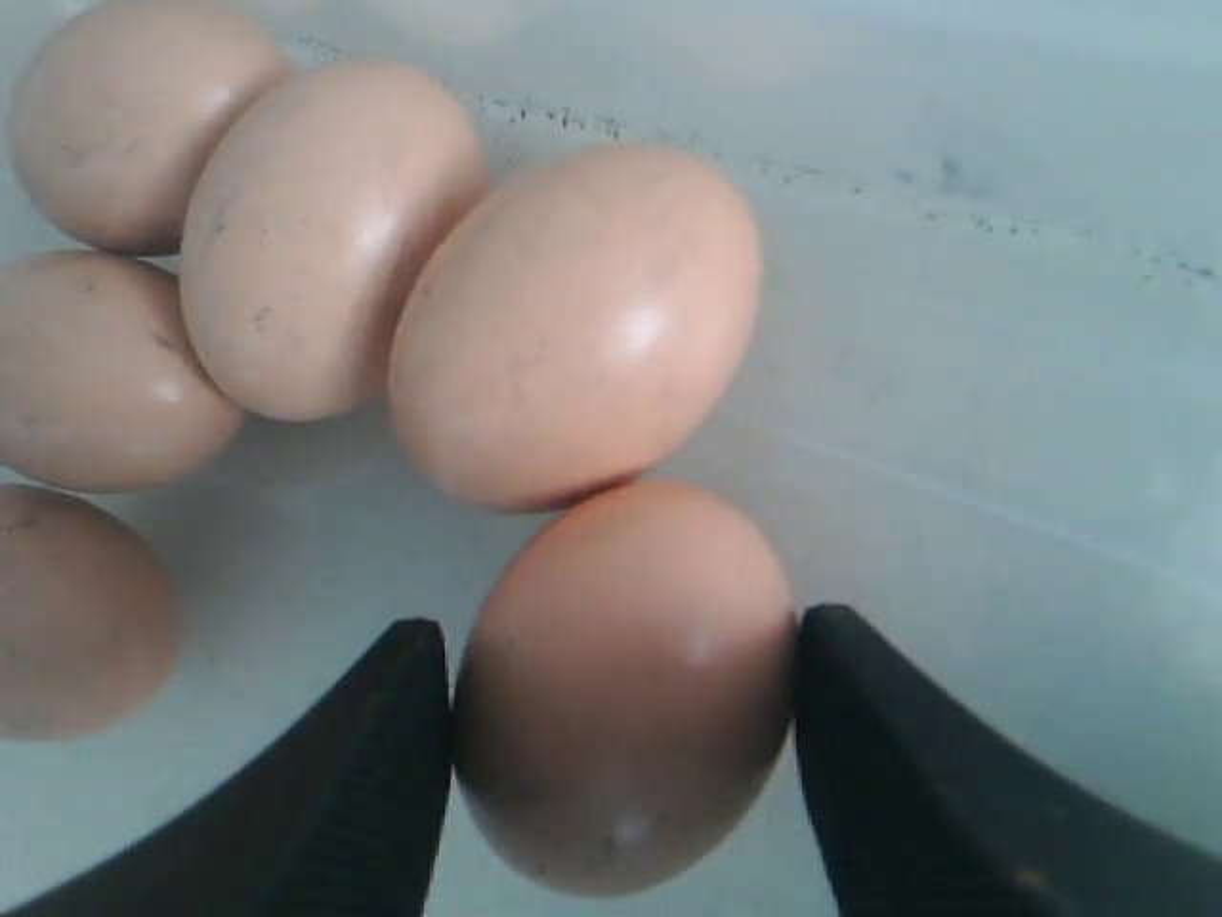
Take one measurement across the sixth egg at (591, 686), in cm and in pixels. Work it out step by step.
Physical span ≈ 3.9 cm
Edges: (458, 678), (791, 699)
Apparent span = √((791 - 458)² + (699 - 678)²) = 334 px
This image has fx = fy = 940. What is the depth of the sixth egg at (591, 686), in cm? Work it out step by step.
Distance = focal length × physical span / apparent span = 940 × 3.9 / 334 = 11.0 cm
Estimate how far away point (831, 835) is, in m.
0.105
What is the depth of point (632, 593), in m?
0.104
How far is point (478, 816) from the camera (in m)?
0.111
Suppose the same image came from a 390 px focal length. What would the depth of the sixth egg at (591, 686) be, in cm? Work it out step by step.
Distance = focal length × physical span / apparent span = 390 × 3.9 / 334 = 4.6 cm
